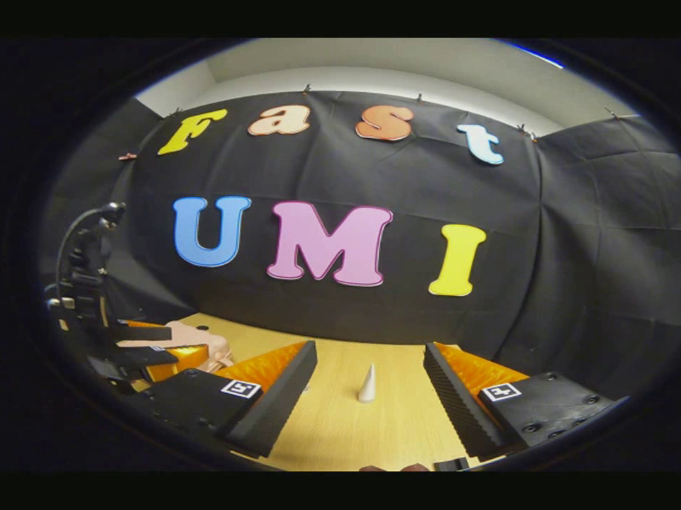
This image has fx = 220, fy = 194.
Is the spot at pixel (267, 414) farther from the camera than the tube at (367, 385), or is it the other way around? the tube at (367, 385)
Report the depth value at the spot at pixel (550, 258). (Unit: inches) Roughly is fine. around 22 inches
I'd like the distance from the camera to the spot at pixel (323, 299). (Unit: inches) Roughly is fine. around 28 inches
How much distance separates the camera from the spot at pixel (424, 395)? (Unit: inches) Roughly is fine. around 17 inches
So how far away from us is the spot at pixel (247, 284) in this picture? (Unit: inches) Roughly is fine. around 28 inches
